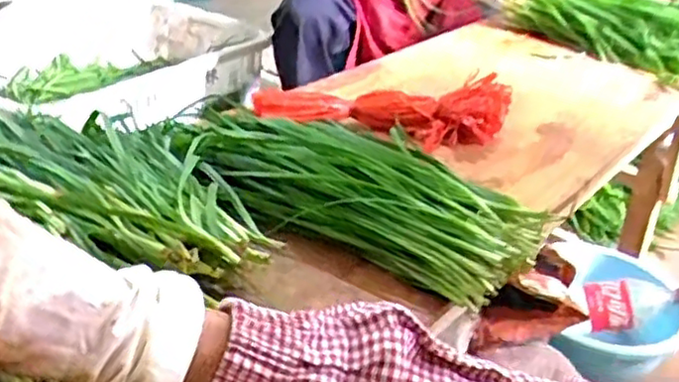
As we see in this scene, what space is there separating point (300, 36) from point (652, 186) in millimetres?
688

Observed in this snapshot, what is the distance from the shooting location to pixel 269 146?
0.73m

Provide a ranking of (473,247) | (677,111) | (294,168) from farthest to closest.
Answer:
(677,111), (294,168), (473,247)

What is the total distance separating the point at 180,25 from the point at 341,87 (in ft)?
2.18

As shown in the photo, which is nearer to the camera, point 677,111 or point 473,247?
point 473,247

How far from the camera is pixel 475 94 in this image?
2.781 ft

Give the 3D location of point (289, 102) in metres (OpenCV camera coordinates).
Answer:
(-0.063, -0.112, 0.862)

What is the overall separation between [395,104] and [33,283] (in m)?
0.68

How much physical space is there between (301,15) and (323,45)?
75mm

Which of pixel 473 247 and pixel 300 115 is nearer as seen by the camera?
pixel 473 247

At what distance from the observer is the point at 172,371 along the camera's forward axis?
231 millimetres

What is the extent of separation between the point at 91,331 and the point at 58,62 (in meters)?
1.43

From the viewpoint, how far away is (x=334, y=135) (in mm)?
758

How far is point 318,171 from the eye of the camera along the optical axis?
0.69 m

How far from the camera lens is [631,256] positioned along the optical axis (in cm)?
127.4

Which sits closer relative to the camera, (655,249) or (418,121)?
(418,121)

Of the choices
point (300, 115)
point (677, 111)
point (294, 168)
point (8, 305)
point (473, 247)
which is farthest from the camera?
point (677, 111)

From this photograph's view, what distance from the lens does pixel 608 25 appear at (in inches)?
44.25

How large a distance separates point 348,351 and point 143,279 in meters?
0.08

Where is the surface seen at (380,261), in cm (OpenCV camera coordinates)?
(3.8, 6.5, 62.7)

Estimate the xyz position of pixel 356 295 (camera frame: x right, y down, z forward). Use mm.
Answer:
(15, 95, 614)

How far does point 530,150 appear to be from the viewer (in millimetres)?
883

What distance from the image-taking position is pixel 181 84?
4.313ft
